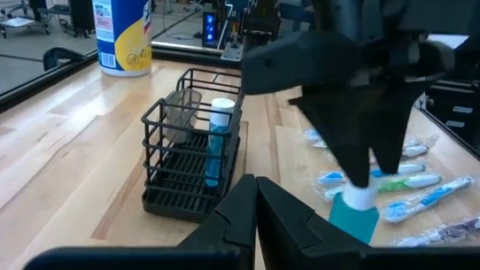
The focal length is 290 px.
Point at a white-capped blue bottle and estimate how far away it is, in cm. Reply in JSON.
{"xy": [221, 104], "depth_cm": 30.1}
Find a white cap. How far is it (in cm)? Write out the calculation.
Location: (360, 196)
Endpoints: (343, 198), (376, 194)
Size in pixels = √((376 - 343)² + (198 - 194)²) = 33 px
Real size ≈ 2.6 cm
Distance from the camera = focal length × real size / size in pixels = 290 × 2.6 / 33 = 22.8 cm
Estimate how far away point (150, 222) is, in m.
0.282
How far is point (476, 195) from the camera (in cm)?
37.8
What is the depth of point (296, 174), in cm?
37.2
